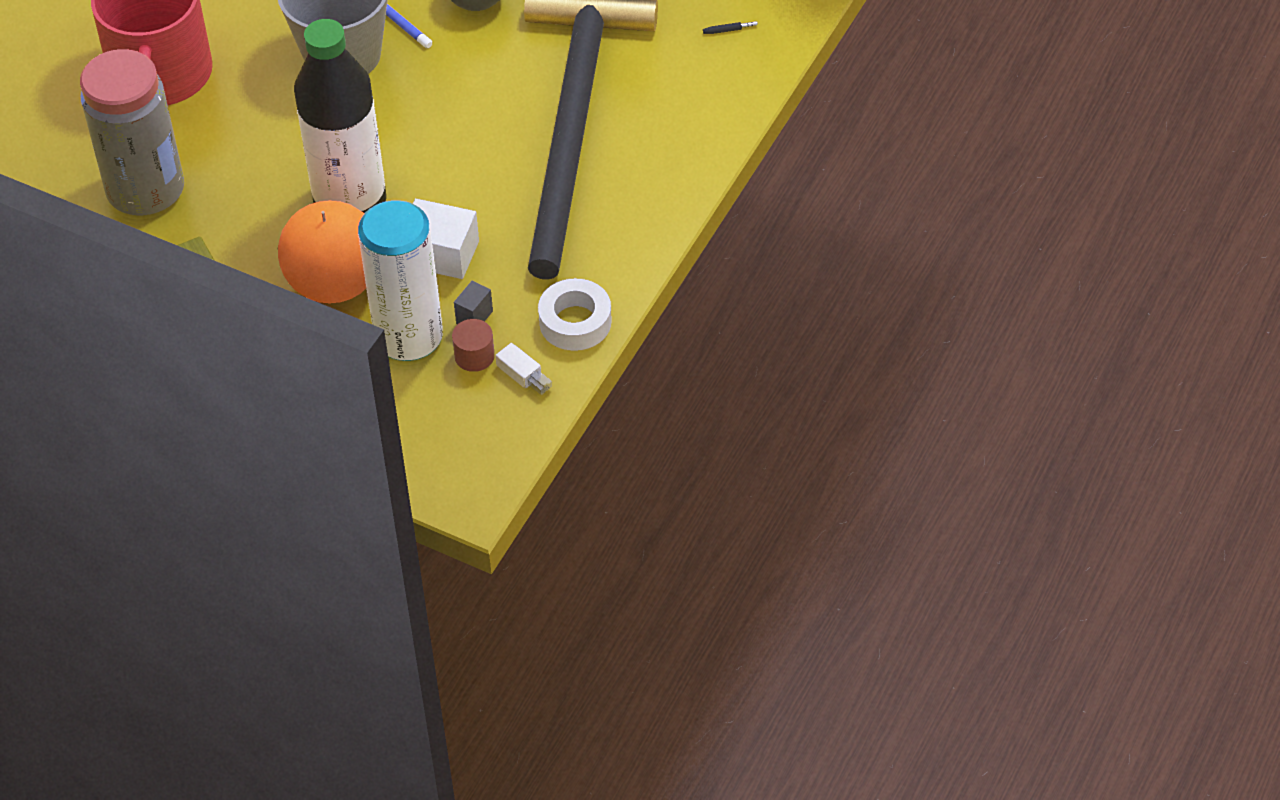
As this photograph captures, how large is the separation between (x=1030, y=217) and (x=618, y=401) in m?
0.509

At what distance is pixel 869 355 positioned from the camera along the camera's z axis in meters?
2.907

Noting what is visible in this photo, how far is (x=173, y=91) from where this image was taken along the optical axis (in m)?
2.291

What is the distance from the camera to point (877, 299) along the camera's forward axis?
9.684 feet

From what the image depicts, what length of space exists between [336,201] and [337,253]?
56mm

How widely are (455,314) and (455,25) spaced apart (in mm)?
324

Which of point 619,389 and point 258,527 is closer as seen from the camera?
point 258,527

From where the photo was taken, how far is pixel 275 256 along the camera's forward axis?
2.200 metres

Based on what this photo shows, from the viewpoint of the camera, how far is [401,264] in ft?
6.687

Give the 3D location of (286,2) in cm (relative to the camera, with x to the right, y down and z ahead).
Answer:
(-29.1, -32.7, 228.5)

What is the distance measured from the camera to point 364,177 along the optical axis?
218.0cm

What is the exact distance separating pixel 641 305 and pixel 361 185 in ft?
0.791

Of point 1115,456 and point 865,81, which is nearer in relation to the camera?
point 1115,456

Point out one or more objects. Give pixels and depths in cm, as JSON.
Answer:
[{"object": "plug", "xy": [727, 27], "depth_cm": 233.4}, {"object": "can", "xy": [401, 278], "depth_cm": 205.1}]

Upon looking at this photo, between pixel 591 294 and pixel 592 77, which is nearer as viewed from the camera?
pixel 591 294

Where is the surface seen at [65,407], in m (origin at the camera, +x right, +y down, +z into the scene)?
(-0.394, 0.005, 1.906)

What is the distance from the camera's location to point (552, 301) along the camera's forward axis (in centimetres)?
214.2

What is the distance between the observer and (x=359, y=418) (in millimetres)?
1722
